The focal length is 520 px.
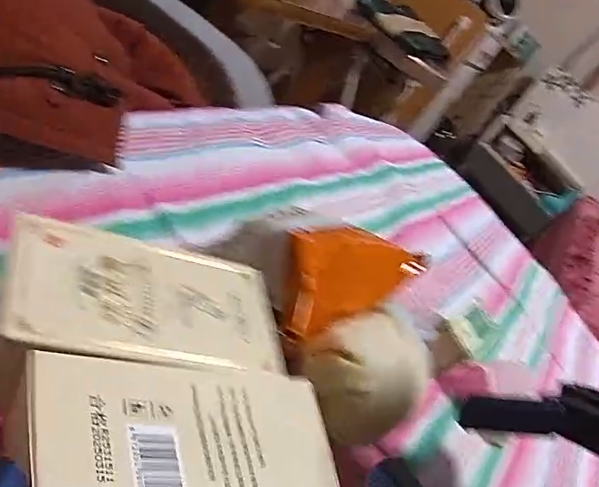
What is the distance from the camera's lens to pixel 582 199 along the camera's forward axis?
7.454 ft

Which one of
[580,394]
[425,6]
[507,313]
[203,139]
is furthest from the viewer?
[425,6]

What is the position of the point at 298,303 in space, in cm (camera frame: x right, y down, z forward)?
(0.0, 2.4, 20.7)

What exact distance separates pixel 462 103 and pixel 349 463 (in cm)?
267.8

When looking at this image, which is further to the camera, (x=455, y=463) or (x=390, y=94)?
(x=390, y=94)

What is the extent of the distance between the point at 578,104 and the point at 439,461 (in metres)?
2.79

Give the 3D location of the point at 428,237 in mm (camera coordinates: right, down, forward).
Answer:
(118, -8, 467)

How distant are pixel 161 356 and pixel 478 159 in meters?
2.66

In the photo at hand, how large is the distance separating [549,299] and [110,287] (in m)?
0.57

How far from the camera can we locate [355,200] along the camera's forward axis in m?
0.43

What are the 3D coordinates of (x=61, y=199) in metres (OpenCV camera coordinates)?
(-0.117, -0.024, 0.241)

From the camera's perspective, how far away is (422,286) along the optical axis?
0.39 meters

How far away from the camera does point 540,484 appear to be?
0.31m

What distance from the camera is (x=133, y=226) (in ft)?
0.85

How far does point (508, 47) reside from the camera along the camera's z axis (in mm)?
2513

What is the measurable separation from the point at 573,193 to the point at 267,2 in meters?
2.19

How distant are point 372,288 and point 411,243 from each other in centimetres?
18.7

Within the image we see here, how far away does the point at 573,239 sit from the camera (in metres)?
1.45

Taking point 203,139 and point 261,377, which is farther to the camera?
point 203,139

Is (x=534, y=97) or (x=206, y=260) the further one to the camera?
(x=534, y=97)

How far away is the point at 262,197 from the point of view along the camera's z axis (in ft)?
1.15

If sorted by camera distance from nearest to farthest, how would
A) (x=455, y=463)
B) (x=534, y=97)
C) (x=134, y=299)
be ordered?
(x=134, y=299) < (x=455, y=463) < (x=534, y=97)

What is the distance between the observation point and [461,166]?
2.64m
